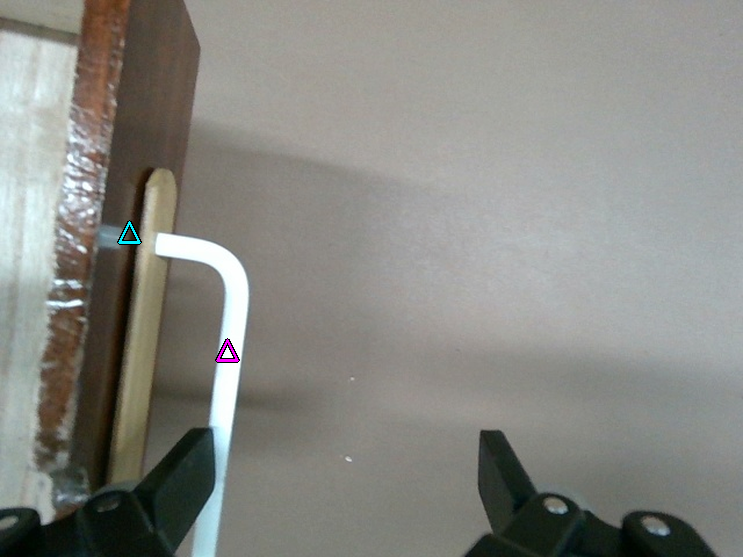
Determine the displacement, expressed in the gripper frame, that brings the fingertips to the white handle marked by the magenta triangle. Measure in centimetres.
3.8 centimetres left, 4.2 centimetres up, 1.5 centimetres back
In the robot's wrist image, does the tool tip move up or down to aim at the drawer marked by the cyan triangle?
Up
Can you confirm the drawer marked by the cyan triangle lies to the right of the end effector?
No
